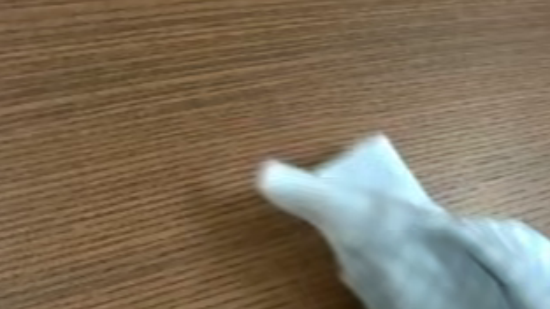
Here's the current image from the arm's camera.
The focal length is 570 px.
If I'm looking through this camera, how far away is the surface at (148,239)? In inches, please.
About 6.8 inches.
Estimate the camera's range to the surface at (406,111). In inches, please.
About 8.6 inches.
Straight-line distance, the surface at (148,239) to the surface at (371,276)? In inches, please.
About 2.8 inches.
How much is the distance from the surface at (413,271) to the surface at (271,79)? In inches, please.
About 3.2 inches.
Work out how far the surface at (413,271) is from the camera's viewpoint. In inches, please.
About 7.0 inches.
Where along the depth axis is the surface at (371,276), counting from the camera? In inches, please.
About 7.1 inches.
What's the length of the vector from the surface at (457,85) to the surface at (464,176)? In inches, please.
About 1.5 inches.
